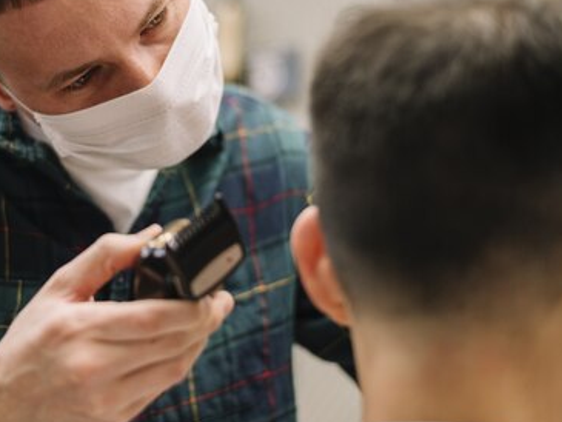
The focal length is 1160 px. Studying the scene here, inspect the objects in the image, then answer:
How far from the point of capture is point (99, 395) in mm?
1109

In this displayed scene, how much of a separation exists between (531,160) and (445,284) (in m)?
0.12

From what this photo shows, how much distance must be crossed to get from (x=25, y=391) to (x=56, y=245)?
46 cm

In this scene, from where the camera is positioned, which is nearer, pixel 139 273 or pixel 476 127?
pixel 476 127

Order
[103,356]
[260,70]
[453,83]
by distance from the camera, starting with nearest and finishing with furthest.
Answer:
1. [453,83]
2. [103,356]
3. [260,70]

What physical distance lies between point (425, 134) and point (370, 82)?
0.22 feet

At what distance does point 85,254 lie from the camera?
1099 mm

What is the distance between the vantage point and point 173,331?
3.58 ft

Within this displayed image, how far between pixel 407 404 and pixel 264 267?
2.54 ft

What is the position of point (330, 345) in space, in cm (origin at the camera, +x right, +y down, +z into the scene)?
(7, 20, 172)

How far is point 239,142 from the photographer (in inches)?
68.0

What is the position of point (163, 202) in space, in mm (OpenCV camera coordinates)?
(-164, -12, 1619)

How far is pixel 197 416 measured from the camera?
1.59 meters

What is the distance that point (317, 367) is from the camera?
3.11 m

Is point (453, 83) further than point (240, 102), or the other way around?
point (240, 102)

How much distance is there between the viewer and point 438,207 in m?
0.91

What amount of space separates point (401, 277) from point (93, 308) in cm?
31

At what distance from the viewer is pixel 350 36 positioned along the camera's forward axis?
38.0 inches

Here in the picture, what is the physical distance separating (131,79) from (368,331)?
553 millimetres

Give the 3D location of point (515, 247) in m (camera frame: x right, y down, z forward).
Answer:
(0.18, 0.03, 0.91)

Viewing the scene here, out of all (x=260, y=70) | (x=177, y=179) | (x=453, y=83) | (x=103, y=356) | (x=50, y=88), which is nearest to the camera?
(x=453, y=83)

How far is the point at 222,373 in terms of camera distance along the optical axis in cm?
162

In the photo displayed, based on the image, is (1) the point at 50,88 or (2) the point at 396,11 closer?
(2) the point at 396,11
